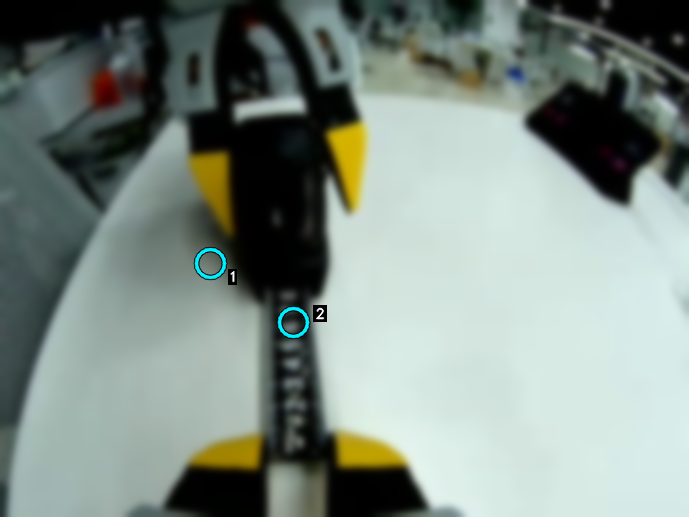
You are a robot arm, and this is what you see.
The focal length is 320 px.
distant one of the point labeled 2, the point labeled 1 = point labeled 1
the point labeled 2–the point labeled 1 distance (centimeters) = 7.9
